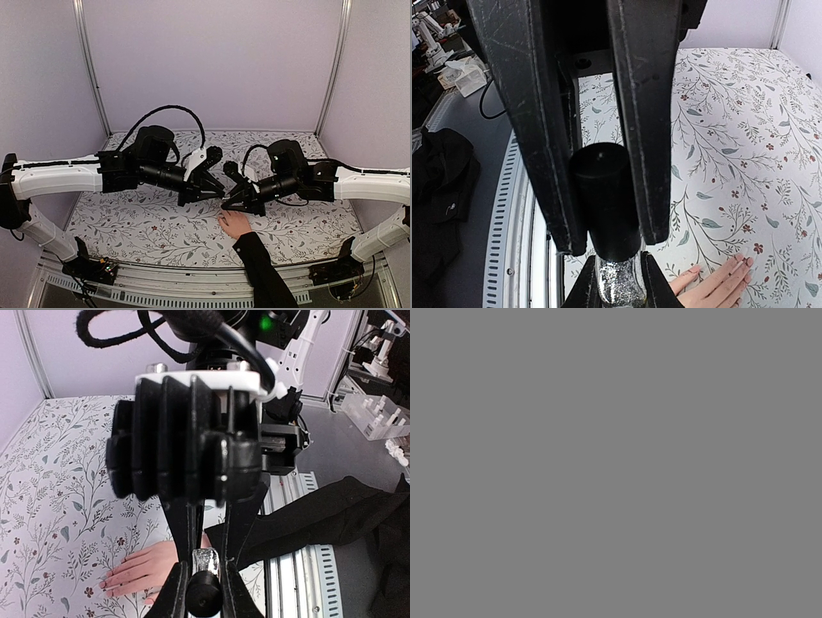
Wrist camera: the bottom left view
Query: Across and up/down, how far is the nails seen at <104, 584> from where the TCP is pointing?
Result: left: 14.4 centimeters / down: 18.6 centimeters
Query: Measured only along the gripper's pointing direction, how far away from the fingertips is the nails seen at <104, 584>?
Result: 9.5 centimeters
